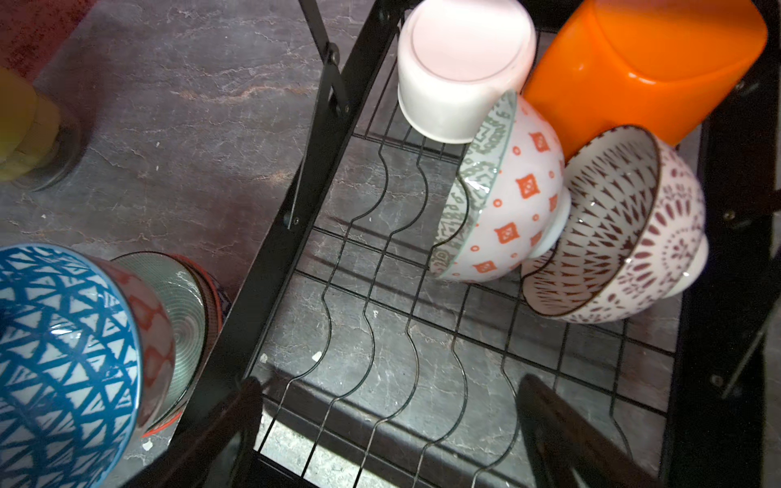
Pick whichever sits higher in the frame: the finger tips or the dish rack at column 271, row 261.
the dish rack at column 271, row 261
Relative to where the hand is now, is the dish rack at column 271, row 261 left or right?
left
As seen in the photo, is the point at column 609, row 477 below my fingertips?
yes
